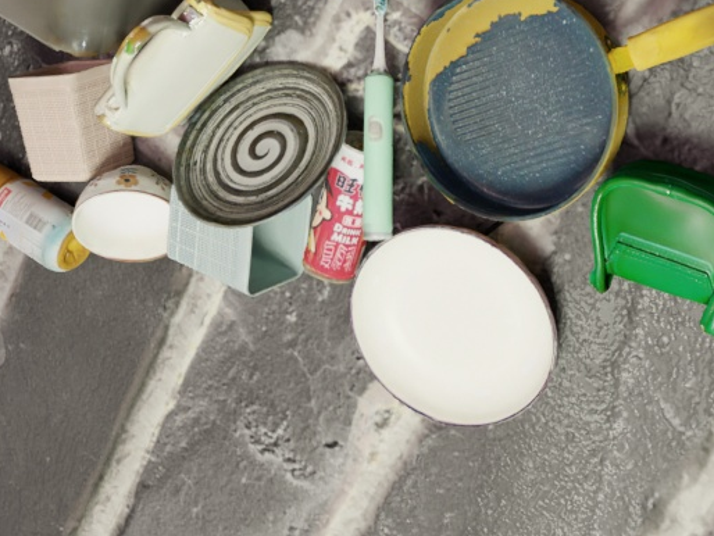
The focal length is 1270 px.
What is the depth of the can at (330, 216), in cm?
116.2
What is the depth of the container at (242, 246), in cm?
121.3
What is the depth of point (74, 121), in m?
1.256
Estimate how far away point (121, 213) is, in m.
1.251
